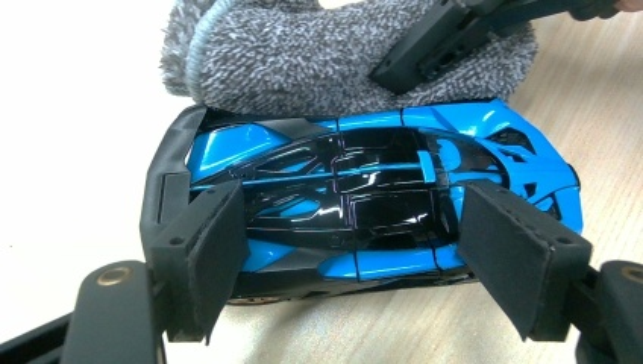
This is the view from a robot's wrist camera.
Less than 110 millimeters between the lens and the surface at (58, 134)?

No

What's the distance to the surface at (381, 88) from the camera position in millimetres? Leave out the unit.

132

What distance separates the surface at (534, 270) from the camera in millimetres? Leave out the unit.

65

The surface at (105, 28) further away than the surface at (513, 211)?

Yes

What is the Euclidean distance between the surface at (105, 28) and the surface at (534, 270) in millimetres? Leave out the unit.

236

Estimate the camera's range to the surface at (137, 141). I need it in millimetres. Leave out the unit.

154

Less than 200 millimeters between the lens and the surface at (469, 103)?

Yes

